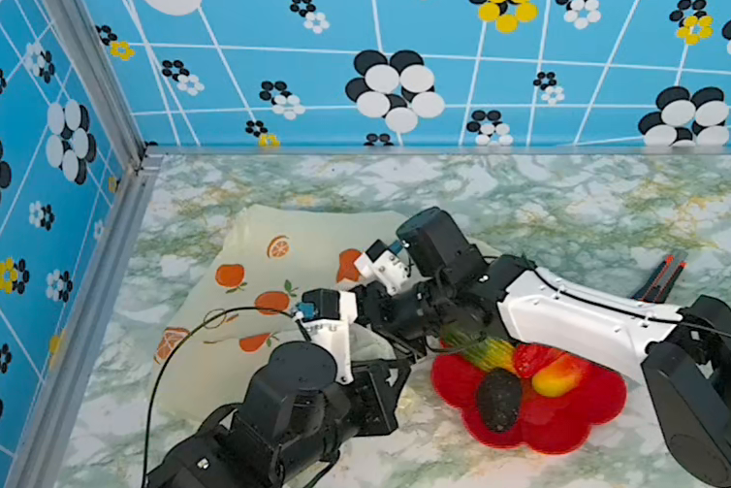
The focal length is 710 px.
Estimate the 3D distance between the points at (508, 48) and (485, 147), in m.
0.210
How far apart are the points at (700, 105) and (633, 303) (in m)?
0.710
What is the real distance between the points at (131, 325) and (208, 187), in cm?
27.0
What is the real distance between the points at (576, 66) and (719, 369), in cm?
63.7
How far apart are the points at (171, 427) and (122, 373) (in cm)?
11.6
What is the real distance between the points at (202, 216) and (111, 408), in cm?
32.9
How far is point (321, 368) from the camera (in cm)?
58.7
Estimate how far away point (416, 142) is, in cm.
126.4
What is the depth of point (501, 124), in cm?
123.2
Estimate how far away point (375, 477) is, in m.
0.882
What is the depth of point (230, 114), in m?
1.219
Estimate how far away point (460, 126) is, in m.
1.241
